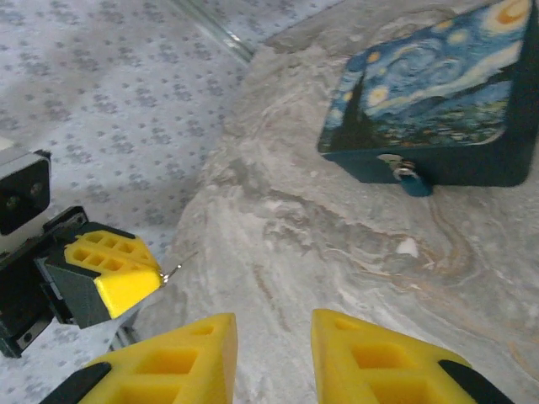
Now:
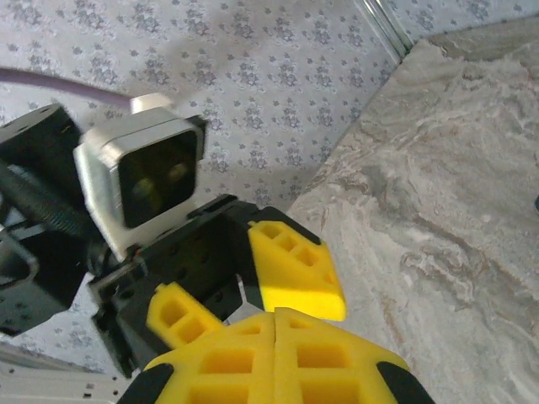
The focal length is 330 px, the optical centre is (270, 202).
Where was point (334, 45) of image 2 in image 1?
[184, 63]
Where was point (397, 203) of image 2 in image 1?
[256, 184]
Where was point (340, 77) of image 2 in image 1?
[199, 90]
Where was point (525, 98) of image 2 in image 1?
[327, 73]
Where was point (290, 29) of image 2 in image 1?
[135, 56]
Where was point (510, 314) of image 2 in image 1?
[335, 242]
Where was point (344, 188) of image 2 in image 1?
[218, 186]
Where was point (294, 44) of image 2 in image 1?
[144, 68]
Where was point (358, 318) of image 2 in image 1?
[239, 293]
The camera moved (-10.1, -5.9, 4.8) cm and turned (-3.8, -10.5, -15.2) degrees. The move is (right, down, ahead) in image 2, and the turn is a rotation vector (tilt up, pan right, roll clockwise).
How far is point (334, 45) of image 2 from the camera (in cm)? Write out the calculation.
Same point in image 1: (184, 63)
Lens distortion: small
Corrected for the turn = (184, 63) rotated by (3.8, 10.5, 15.2) degrees = (286, 30)
Disparity in x = 286 - 334 = -48 px
Pixels from centre = 286 - 270 = 16 px
Depth = (focal length · move right - pixels from centre · move ahead) / disparity = (330 · (-10.1) - 16 · 4.8) / (-48) = (-3333 - 76.8) / (-48) = -3409.8 / (-48) = 71.0 cm
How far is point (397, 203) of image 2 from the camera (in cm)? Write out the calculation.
Same point in image 1: (256, 184)
Lens distortion: small
Corrected for the turn = (256, 184) rotated by (3.8, 10.5, 15.2) degrees = (324, 167)
Disparity in x = 324 - 397 = -73 px
Pixels from centre = 324 - 270 = 54 px
Depth = (focal length · move right - pixels from centre · move ahead) / disparity = (330 · (-10.1) - 54 · 4.8) / (-73) = (-3333 - 259.2) / (-73) = -3592.2 / (-73) = 49.2 cm
